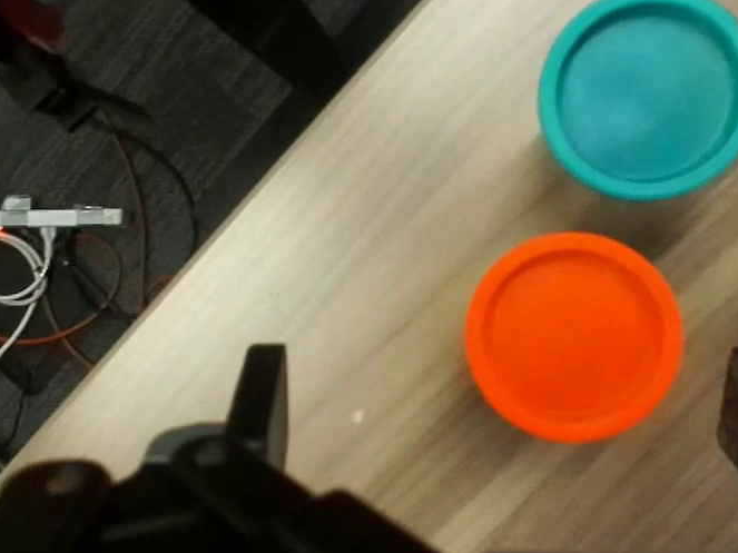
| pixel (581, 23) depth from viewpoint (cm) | 20 |
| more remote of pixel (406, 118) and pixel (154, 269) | pixel (154, 269) |
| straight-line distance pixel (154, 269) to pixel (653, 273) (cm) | 131 |
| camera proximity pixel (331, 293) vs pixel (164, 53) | pixel (331, 293) |
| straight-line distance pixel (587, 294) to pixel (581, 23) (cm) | 7 |
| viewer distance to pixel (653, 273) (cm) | 20 |
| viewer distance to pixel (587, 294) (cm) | 20 |
